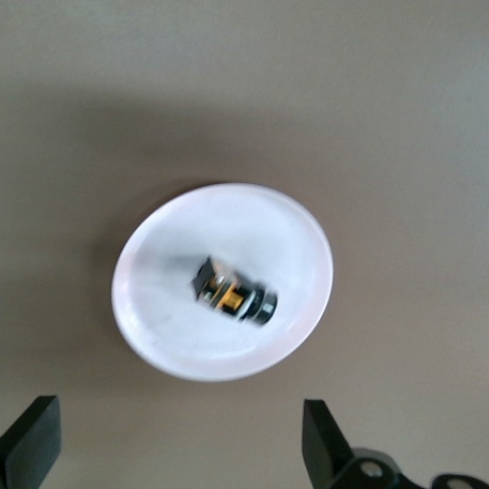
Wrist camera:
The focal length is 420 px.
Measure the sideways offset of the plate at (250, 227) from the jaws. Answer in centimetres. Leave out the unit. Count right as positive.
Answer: 4.5
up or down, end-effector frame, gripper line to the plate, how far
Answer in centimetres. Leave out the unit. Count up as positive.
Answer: 6.4
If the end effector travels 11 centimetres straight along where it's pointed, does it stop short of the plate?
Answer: Yes
